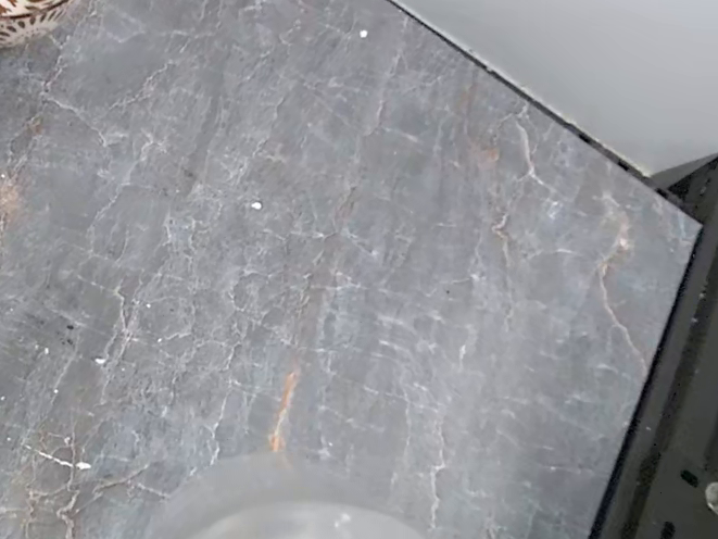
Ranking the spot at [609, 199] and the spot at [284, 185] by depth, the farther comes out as the spot at [609, 199].
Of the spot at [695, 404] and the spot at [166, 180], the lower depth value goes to the spot at [166, 180].
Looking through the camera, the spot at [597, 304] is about 47.8 cm away.
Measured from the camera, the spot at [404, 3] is 57.3 cm away.
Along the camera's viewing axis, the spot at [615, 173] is 52.4 cm out.
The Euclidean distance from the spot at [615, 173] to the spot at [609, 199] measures 1.9 cm.
